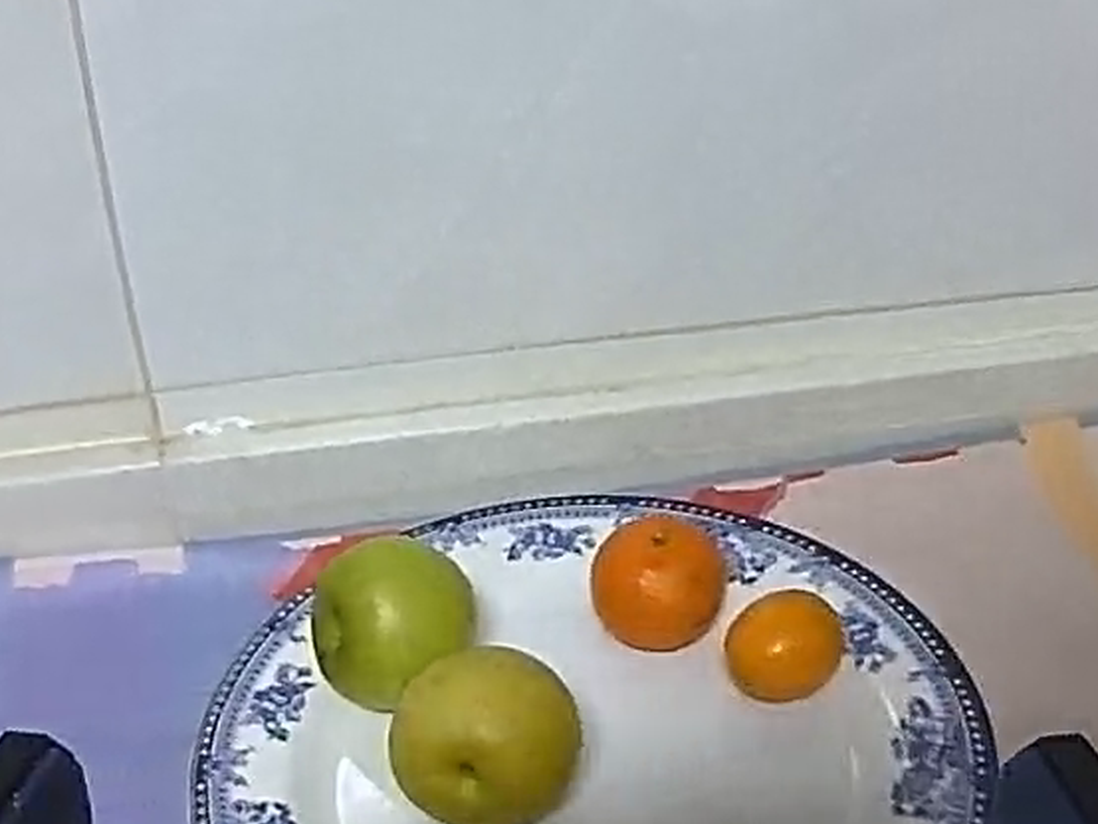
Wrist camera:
If you removed whichever of the green fruit at column 395, row 609 or the big orange at column 658, row 583 is further right in the image, which would remain?
Answer:
the green fruit
Looking through the camera, which side of the green fruit at column 395, row 609 does the big orange at column 658, row 583 sit on, left or right?
Answer:
right
